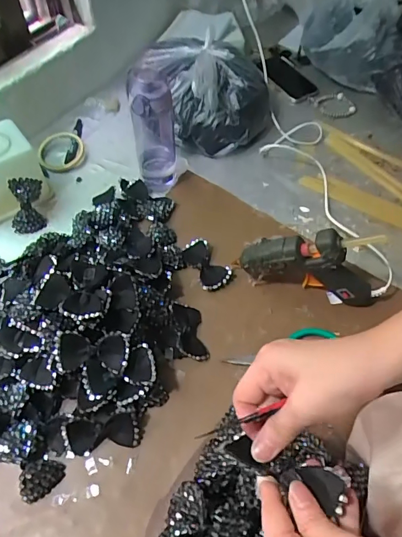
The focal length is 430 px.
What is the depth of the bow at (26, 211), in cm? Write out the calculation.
Opposite edges: (25, 177), (30, 233)
Real size ≈ 9.8 cm
Size in pixels = √((30 − 25)² + (233 − 177)²) = 56 px
Depth = focal length × real size ÷ size in pixels = 430 × 9.8 ÷ 56 = 75.2 cm
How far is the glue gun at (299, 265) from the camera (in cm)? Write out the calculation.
Opposite edges: (238, 264), (369, 284)
Real size ≈ 19.8 cm
Size in pixels = √((369 − 238)² + (284 − 264)²) = 133 px
Depth = focal length × real size ÷ size in pixels = 430 × 19.8 ÷ 133 = 64.0 cm
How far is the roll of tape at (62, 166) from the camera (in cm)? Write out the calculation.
Opposite edges: (37, 152), (85, 152)
Real size ≈ 9.5 cm
Size in pixels = 85 − 37 = 48 px
Depth = focal length × real size ÷ size in pixels = 430 × 9.5 ÷ 48 = 85.1 cm
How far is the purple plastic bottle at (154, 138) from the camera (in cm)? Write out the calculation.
Opposite edges: (143, 68), (164, 194)
Real size ≈ 22.2 cm
Size in pixels = √((164 − 143)² + (194 − 68)²) = 128 px
Depth = focal length × real size ÷ size in pixels = 430 × 22.2 ÷ 128 = 74.6 cm
